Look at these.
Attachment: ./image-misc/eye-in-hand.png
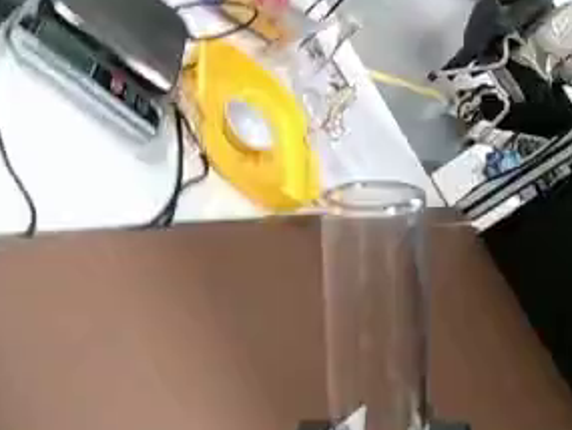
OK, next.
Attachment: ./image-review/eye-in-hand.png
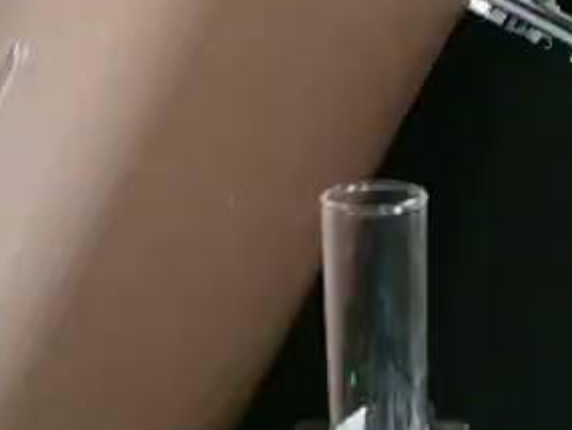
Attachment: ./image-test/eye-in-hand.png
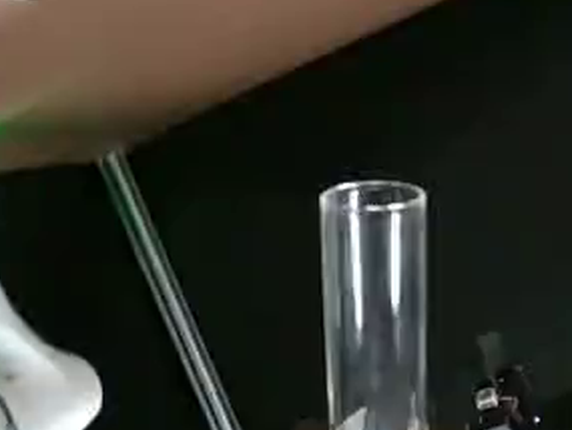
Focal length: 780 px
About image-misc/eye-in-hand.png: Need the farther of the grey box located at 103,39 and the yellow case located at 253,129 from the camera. The yellow case
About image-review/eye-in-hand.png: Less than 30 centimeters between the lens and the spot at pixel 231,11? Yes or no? No
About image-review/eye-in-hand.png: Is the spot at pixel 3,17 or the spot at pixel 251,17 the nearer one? The spot at pixel 3,17
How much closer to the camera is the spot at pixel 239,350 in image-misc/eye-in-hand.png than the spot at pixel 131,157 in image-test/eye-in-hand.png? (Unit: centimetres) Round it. 94 centimeters
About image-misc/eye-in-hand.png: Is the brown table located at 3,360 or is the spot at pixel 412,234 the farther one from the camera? The brown table located at 3,360
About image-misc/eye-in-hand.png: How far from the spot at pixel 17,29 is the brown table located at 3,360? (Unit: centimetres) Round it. 30 centimeters
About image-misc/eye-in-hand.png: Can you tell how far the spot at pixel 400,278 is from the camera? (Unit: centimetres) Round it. 13 centimeters
